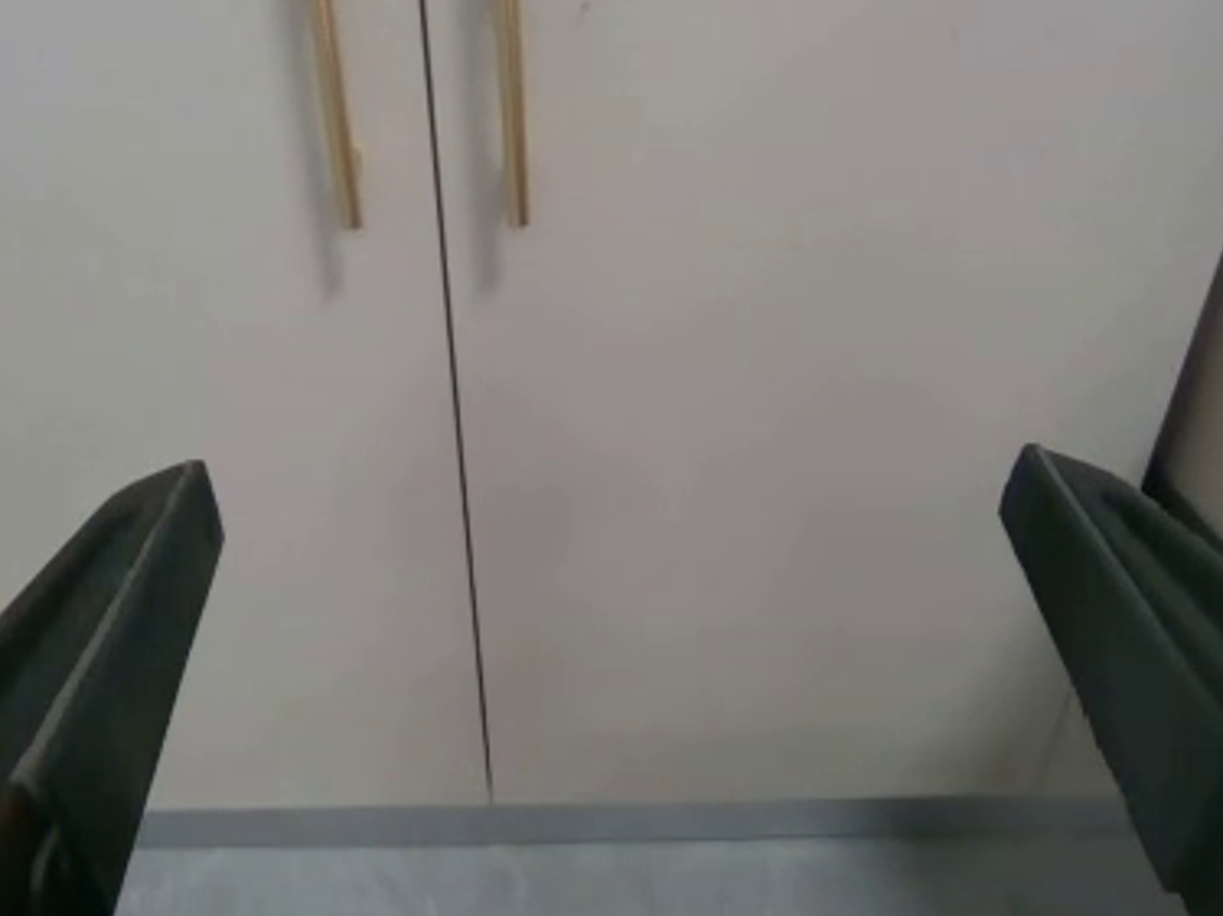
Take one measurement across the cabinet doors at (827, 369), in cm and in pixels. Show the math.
Real span ≈ 41.2 cm
Edges: (461, 369), (1175, 369)
Span in pixels = 1175 - 461 = 714 px
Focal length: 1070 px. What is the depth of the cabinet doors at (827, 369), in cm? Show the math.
Depth = focal length * real span / span in pixels = 1070 * 41.2 / 714 = 61.7 cm
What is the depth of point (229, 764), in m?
0.786
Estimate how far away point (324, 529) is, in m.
0.661
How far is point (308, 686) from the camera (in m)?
0.741
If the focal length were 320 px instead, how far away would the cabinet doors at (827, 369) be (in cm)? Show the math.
Depth = focal length * real span / span in pixels = 320 * 41.2 / 714 = 18.5 cm
